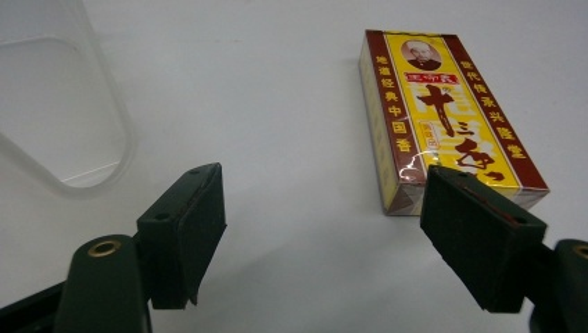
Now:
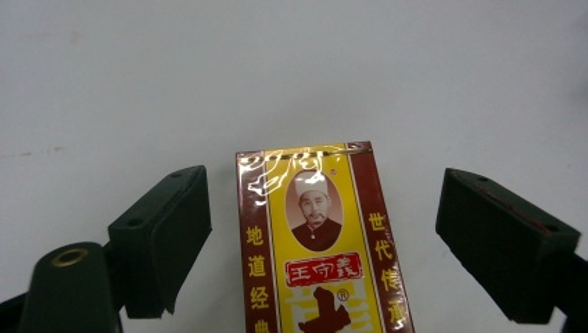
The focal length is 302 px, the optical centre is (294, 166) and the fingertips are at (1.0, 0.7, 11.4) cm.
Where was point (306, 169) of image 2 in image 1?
[413, 39]
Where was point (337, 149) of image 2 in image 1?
[434, 35]
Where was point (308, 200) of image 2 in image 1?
[416, 51]
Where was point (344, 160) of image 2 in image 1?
[439, 39]
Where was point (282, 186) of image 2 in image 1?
[397, 44]
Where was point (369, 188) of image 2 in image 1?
[458, 51]
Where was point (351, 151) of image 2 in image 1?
[443, 36]
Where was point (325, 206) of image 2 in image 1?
[428, 54]
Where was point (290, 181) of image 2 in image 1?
[403, 42]
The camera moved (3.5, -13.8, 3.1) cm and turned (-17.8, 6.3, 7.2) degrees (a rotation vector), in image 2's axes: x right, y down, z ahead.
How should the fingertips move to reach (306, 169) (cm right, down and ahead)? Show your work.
Same point in image 1: (413, 39)
Lens distortion: small
Without the rotation = (413, 39) rotated by (17.8, -6.3, -7.2) degrees = (371, -100)
Disparity in y = -100 - 169 = -269 px
Pixels from centre = -100 - 166 = -266 px
Depth = (focal length * move down - pixels from centre * move ahead) / disparity = (302 * (-13.8) - (-266) * 3.1) / (-269) = (-4167.6 - (-824.6)) / (-269) = -3343 / (-269) = 12.4 cm
Right of the camera = (x - centre x) * depth / focal length = (306 - 294) * 12.4 / 302 = 0.5 cm
Down from the camera = (y - centre y) * depth / focal length = (169 - 166) * 12.4 / 302 = 0.1 cm
From the fingertips = (right, down, depth) - fingertips = (0.5, 0.1, 12.4) - (1.0, 0.7, 11.4) = (-0.5, -0.6, 1.0) cm
Between the fingers? maybe
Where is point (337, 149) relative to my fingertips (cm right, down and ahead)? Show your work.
Same point in image 1: (434, 35)
Lens distortion: small
Without the rotation = (434, 35) rotated by (17.8, -6.3, -7.2) degrees = (395, -108)
Disparity in y = -108 - 149 = -257 px
Pixels from centre = -108 - 166 = -274 px
Depth = (focal length * move down - pixels from centre * move ahead) / disparity = (302 * (-13.8) - (-274) * 3.1) / (-257) = (-4167.6 - (-849.4)) / (-257) = -3318.2 / (-257) = 12.9 cm
Right of the camera = (x - centre x) * depth / focal length = (337 - 294) * 12.9 / 302 = 1.8 cm
Down from the camera = (y - centre y) * depth / focal length = (149 - 166) * 12.9 / 302 = -0.7 cm
From the fingertips = (right, down, depth) - fingertips = (1.8, -0.7, 12.9) - (1.0, 0.7, 11.4) = (0.8, -1.4, 1.5) cm
Between the fingers? no
